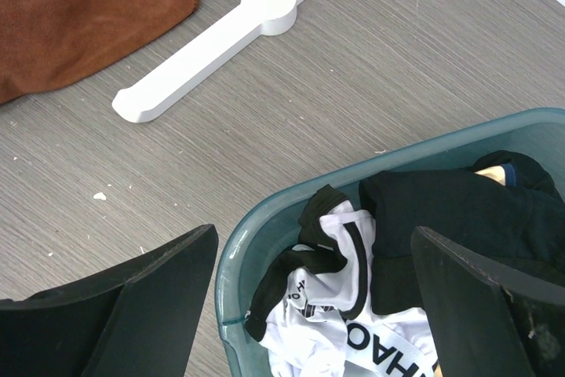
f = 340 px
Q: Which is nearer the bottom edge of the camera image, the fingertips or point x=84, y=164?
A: the fingertips
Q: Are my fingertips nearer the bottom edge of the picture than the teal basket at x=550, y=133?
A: yes
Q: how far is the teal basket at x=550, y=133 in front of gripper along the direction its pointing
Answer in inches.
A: 5.9
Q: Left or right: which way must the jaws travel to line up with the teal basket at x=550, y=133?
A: right
